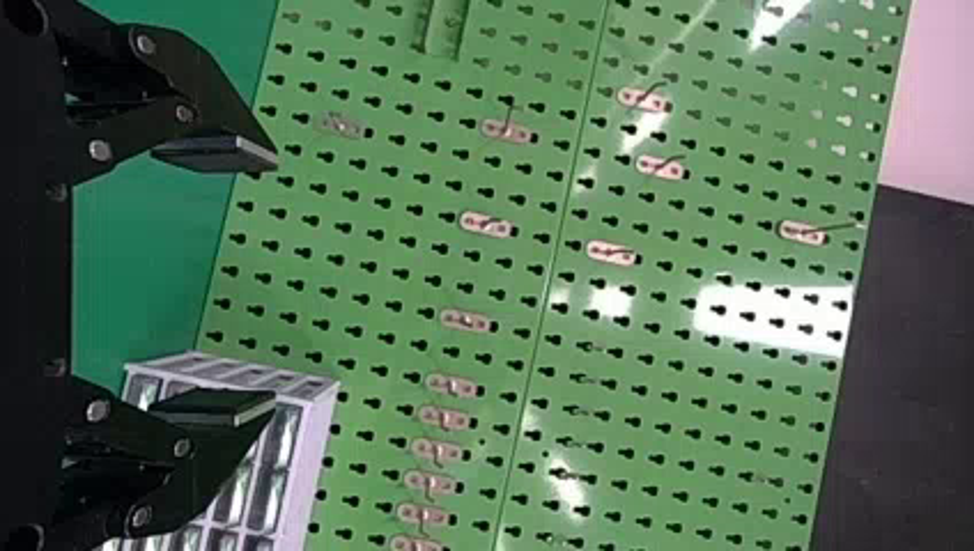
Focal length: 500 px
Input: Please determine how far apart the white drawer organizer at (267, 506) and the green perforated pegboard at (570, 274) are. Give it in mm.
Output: 523
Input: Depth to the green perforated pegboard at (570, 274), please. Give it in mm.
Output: 789
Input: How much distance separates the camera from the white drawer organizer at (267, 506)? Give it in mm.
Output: 581
